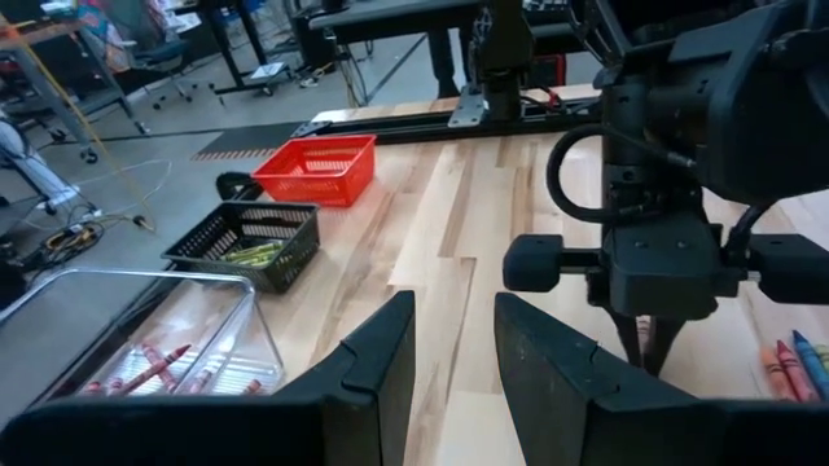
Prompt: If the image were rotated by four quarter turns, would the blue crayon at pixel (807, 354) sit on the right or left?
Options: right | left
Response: right

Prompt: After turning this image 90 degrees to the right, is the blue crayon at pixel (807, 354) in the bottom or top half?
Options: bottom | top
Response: bottom

